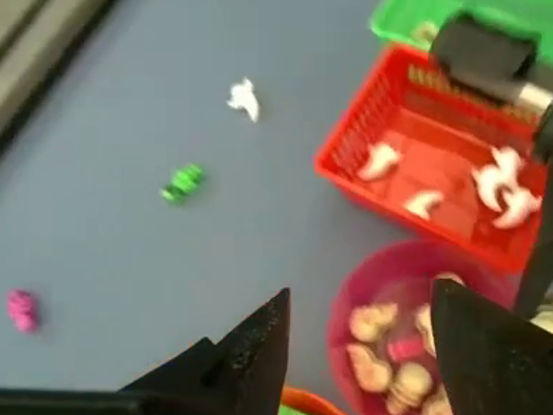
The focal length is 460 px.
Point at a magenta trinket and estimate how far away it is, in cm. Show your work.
Pixel: (22, 310)
Edge pixels: (22, 290), (22, 330)
Size in pixels = 330 − 290 = 40 px
True size ≈ 3.1 cm
Distance = focal length × true size ÷ size in pixels = 460 × 3.1 ÷ 40 = 35.6 cm
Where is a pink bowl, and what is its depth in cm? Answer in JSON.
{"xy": [414, 334], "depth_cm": 30.6}
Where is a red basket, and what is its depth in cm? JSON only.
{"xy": [445, 175], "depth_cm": 34.7}
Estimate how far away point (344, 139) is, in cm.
31.5
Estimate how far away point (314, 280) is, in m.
0.336
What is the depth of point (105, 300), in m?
0.352
